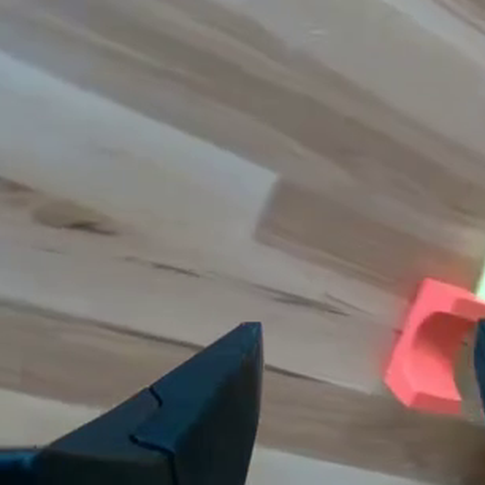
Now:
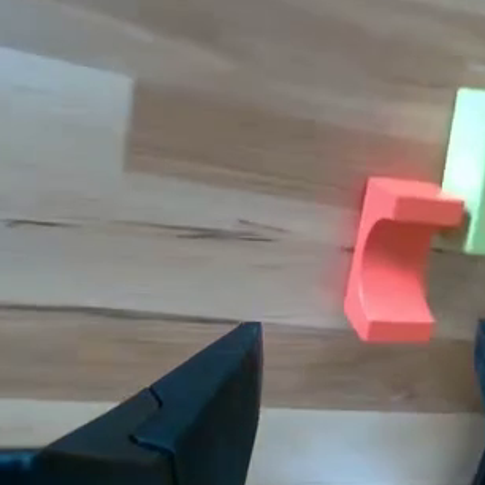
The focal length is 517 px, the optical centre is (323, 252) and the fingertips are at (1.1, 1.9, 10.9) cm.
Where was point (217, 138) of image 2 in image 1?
[326, 229]
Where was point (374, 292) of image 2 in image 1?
[418, 369]
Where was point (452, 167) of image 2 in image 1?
out of view
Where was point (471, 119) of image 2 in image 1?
out of view
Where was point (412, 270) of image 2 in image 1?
[446, 356]
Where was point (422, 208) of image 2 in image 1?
[472, 308]
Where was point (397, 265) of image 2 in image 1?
[435, 350]
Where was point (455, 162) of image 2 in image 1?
out of view
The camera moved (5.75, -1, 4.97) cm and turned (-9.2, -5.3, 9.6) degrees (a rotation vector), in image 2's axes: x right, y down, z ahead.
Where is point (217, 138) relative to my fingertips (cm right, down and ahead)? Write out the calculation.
Match in image 1: (326, 229)
Lens distortion: small
With the camera's turn undone = (326, 229) rotated by (9.2, 5.3, -9.6) degrees = (363, 140)
Shift in x = 363 - 217 = 146 px
Pixels from centre = 363 - 323 = 40 px
Depth = (focal length * move right - pixels from centre * move ahead) / shift = (517 * 5.75 - 40 * 4.97) / 146 = (2972.75 - 198.8) / 146 = 2773.95 / 146 = 19.0 cm
Right of the camera = (x - centre x) * depth / focal length = (217 - 323) * 19.0 / 517 = -3.9 cm
Down from the camera = (y - centre y) * depth / focal length = (138 - 252) * 19.0 / 517 = -4.2 cm
From the fingertips = (right, down, depth) - fingertips = (-3.9, -4.2, 19.0) - (1.1, 1.9, 10.9) = (-5.0, -6.1, 8.1) cm
Between the fingers? no
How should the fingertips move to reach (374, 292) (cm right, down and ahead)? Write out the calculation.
Match in image 1: (418, 369)
Lens distortion: small
With the camera's turn undone = (418, 369) rotated by (9.2, 5.3, -9.6) degrees = (477, 265)
Shift in x = 477 - 374 = 103 px
Pixels from centre = 477 - 323 = 154 px
Depth = (focal length * move right - pixels from centre * move ahead) / shift = (517 * 5.75 - 154 * 4.97) / 103 = (2972.75 - 765.38) / 103 = 2207.37 / 103 = 21.4 cm
Right of the camera = (x - centre x) * depth / focal length = (374 - 323) * 21.4 / 517 = 2.1 cm
Down from the camera = (y - centre y) * depth / focal length = (292 - 252) * 21.4 / 517 = 1.7 cm
From the fingertips = (right, down, depth) - fingertips = (2.1, 1.7, 21.4) - (1.1, 1.9, 10.9) = (1.0, -0.2, 10.5) cm
Between the fingers? no
